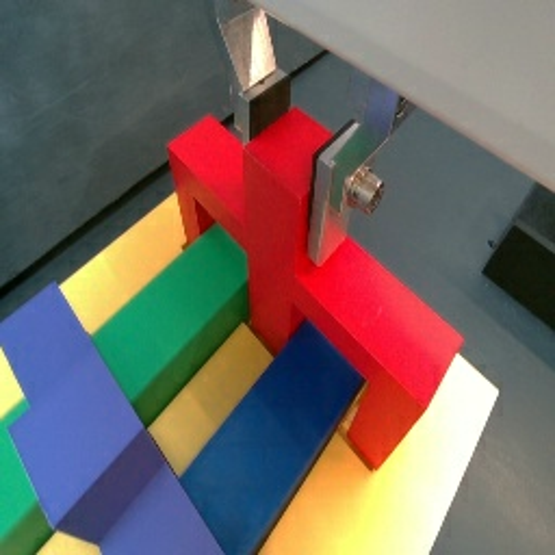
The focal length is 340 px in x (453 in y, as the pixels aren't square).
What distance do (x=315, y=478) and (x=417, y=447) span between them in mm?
57

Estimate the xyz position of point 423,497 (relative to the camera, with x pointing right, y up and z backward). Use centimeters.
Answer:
(7.7, -8.2, -17.0)

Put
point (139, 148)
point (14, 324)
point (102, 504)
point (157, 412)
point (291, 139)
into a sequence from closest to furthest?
point (102, 504) < point (291, 139) < point (14, 324) < point (157, 412) < point (139, 148)

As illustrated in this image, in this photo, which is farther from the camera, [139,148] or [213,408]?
[139,148]

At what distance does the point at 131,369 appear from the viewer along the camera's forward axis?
166 mm

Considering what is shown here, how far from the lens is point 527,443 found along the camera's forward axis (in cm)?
23.7

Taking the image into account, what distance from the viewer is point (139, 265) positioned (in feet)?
0.746

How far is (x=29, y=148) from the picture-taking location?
10.94 inches

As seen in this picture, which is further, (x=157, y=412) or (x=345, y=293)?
(x=157, y=412)

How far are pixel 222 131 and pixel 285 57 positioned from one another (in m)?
0.270

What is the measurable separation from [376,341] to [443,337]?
0.087ft

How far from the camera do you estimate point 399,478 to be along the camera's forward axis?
6.83 inches

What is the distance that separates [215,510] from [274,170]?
0.106 metres

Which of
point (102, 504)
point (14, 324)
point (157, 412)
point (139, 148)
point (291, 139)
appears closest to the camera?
point (102, 504)

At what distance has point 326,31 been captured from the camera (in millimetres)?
78

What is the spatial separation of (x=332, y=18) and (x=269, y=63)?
2.34 inches

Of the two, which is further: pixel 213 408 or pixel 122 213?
pixel 122 213

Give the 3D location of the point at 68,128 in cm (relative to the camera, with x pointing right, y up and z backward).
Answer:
(-17.6, 9.9, -29.3)

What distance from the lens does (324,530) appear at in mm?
163

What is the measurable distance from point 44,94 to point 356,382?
11.87 inches

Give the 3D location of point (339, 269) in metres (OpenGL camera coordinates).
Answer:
(0.029, 0.003, -0.146)

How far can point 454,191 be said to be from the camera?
34.7 centimetres

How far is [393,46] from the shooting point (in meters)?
0.067
